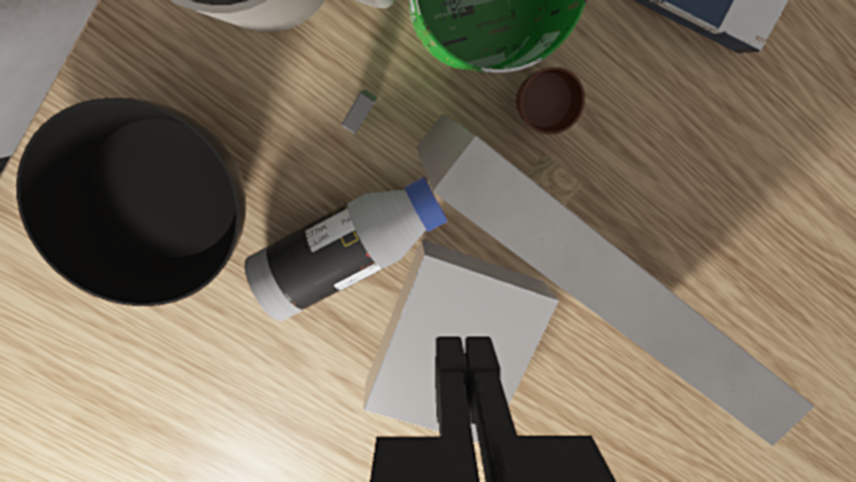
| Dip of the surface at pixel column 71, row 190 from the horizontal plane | 67 degrees |
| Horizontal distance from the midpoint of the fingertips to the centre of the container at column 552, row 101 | 9 centimetres |
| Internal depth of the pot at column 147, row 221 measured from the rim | 5 centimetres |
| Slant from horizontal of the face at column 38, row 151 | 86 degrees |
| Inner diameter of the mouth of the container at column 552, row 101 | 3 centimetres |
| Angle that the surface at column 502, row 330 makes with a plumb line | 90 degrees |
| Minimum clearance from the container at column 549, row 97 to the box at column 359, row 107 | 8 centimetres |
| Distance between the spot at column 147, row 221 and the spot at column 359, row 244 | 14 centimetres |
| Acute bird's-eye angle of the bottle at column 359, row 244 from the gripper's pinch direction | 28 degrees |
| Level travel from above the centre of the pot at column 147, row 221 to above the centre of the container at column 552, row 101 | 23 centimetres |
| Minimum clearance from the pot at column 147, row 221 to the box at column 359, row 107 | 6 centimetres |
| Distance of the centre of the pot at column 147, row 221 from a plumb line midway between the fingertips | 15 centimetres |
